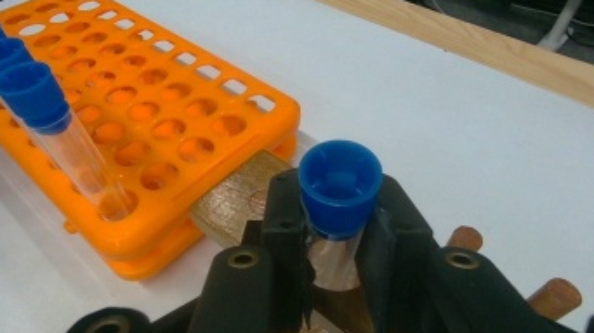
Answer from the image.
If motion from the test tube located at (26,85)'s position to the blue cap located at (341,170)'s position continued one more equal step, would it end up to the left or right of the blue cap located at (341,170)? right
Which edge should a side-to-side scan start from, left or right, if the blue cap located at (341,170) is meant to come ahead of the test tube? right
